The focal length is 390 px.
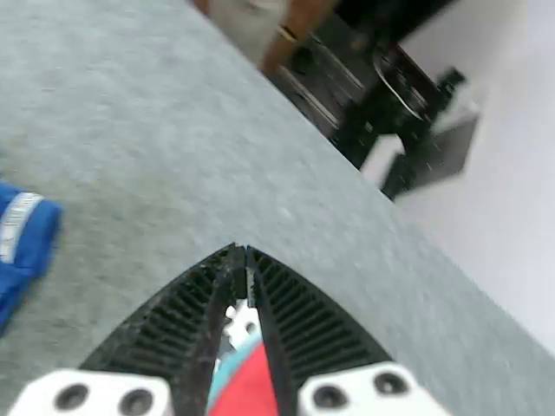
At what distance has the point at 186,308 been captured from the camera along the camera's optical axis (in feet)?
0.332

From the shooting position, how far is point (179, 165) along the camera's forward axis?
0.362 metres

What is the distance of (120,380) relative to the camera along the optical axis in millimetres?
74

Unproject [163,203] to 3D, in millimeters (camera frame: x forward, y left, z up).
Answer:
(346, 95, 0)

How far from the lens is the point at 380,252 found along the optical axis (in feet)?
1.322

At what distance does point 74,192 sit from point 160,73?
14.7 centimetres

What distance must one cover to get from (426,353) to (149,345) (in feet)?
1.188

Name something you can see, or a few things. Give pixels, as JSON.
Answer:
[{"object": "beige panel", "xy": [243, 17]}]

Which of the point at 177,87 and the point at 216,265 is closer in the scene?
the point at 216,265

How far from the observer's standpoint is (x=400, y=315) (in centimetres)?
38.7

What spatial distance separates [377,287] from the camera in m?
0.389

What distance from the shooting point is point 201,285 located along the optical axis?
113 millimetres

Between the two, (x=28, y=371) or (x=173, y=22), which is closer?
(x=28, y=371)

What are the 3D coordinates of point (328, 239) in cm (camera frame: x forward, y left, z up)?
(38.9, -5.6, -3.6)

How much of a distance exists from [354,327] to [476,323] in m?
0.384

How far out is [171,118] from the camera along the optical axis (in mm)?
376

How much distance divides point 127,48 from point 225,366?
0.309m
